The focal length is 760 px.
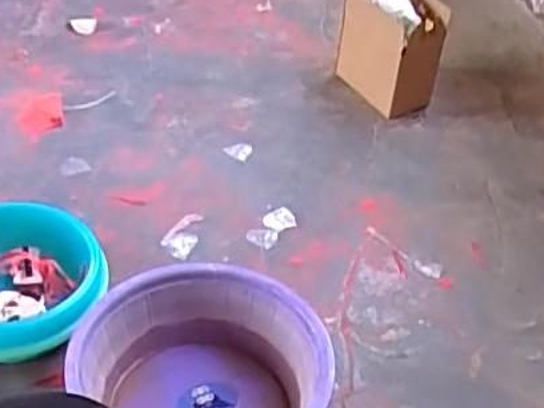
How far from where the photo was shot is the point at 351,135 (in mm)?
1345

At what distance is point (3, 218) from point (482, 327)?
0.668 metres

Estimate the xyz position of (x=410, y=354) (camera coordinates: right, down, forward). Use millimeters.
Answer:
(184, 201, 1021)

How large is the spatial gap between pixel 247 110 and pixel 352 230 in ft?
1.106

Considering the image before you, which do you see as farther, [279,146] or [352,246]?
[279,146]

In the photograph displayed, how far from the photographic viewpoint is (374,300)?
107.2 cm

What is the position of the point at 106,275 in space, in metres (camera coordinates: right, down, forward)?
(-0.218, 0.093, 0.987)

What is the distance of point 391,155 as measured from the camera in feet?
4.332

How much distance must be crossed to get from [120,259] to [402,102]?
601 millimetres

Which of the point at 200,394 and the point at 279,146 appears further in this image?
the point at 279,146

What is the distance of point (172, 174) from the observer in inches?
49.53

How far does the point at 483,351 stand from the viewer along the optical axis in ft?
3.370

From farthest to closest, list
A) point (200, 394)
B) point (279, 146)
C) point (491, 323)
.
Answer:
point (279, 146) > point (491, 323) > point (200, 394)

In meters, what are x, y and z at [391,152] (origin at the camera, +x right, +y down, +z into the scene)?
(0.203, -0.087, 1.323)

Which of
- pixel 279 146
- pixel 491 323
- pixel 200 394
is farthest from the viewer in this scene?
pixel 279 146

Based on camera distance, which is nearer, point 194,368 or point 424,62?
point 194,368

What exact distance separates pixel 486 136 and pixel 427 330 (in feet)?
1.520

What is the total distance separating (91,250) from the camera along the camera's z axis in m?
1.011

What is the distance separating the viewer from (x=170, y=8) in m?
1.740

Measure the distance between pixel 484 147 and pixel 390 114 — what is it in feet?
0.587

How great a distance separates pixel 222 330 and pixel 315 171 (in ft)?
1.297

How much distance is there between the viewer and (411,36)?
51.01 inches

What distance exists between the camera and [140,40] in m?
1.552
